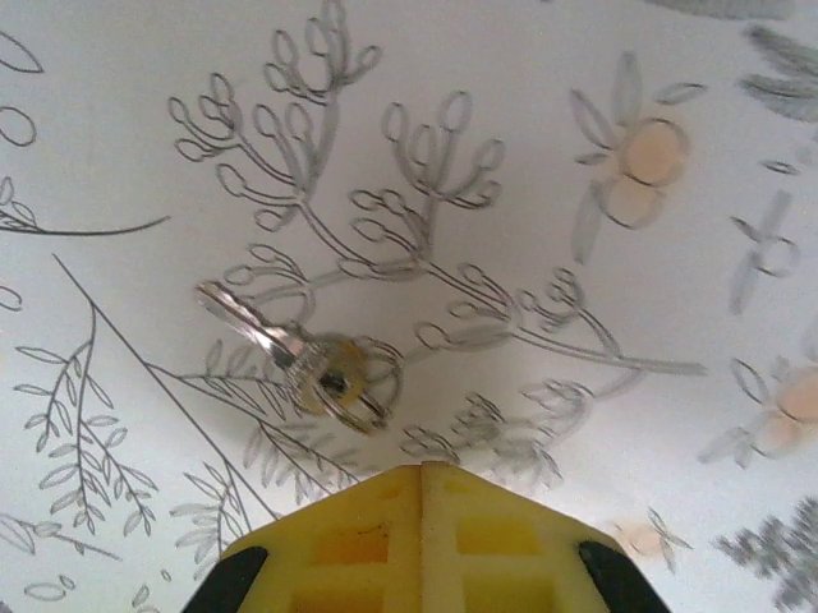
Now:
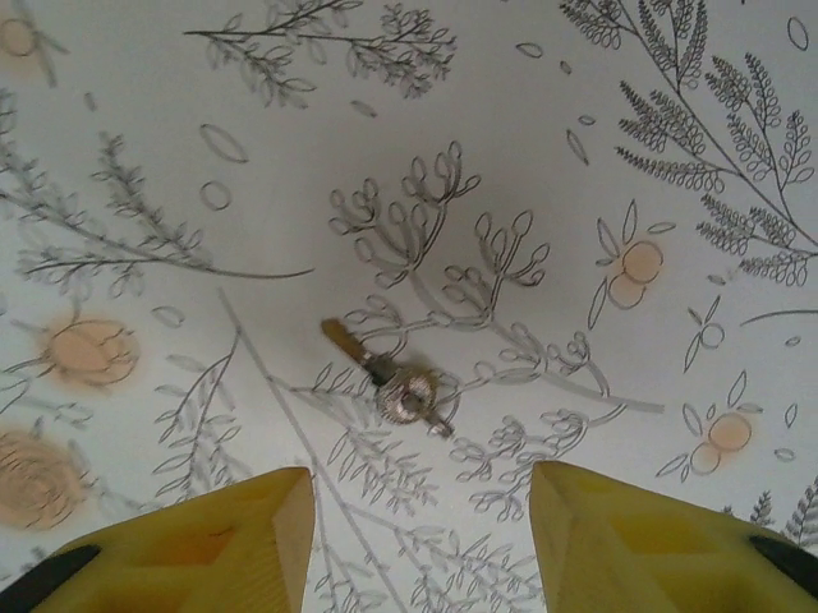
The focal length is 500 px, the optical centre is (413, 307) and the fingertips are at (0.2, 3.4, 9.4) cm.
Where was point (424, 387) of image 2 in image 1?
[347, 364]
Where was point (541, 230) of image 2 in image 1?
[484, 120]
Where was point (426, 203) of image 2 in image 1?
[305, 100]
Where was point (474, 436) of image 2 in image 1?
[430, 422]
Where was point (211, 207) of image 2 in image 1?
[13, 144]
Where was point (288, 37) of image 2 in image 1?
out of view
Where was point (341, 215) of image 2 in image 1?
[190, 133]
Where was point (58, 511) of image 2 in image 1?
out of view
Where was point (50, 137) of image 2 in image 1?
out of view
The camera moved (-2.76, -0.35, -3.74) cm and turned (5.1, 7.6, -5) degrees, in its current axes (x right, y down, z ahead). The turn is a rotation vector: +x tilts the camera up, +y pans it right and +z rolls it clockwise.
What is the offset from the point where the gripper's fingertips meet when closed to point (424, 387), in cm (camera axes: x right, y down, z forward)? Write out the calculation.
Match in image 1: (347, 364)
Lens distortion: small
Corrected for the turn = (347, 364) rotated by (-5.1, -7.6, 5) degrees = (270, 403)
Shift in x = 270 − 424 = -154 px
Pixels from centre = 270 − 413 = -143 px
Depth = (focal length × move right − pixels from centre × move ahead) ÷ shift = (500 × (-2.76) − (-143) × (-3.74)) ÷ (-154) = (-1380 − 534.82) ÷ (-154) = -1914.82 ÷ (-154) = 12.4 cm
Right of the camera = (x − centre x) × depth ÷ focal length = (424 − 413) × 12.4 ÷ 500 = 0.3 cm
Down from the camera = (y − centre y) × depth ÷ focal length = (387 − 307) × 12.4 ÷ 500 = 2.0 cm
From the fingertips = (right, down, depth) − fingertips = (0.3, 2.0, 12.4) − (0.2, 3.4, 9.4) = (0.1, -1.4, 3.0) cm
Between the fingers? no
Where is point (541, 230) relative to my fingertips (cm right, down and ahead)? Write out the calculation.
Match in image 1: (484, 120)
Lens distortion: small
Corrected for the turn = (484, 120) rotated by (-5.1, -7.6, 5) degrees = (430, 175)
Shift in x = 430 − 541 = -111 px
Pixels from centre = 430 − 413 = 17 px
Depth = (focal length × move right − pixels from centre × move ahead) ÷ shift = (500 × (-2.76) − 17 × (-3.74)) ÷ (-111) = (-1380 − (-63.58)) ÷ (-111) = -1316.42 ÷ (-111) = 11.9 cm
Right of the camera = (x − centre x) × depth ÷ focal length = (541 − 413) × 11.9 ÷ 500 = 3.0 cm
Down from the camera = (y − centre y) × depth ÷ focal length = (230 − 307) × 11.9 ÷ 500 = -1.8 cm
From the fingertips = (right, down, depth) − fingertips = (3.0, -1.8, 11.9) − (0.2, 3.4, 9.4) = (2.8, -5.2, 2.5) cm
Between the fingers? no
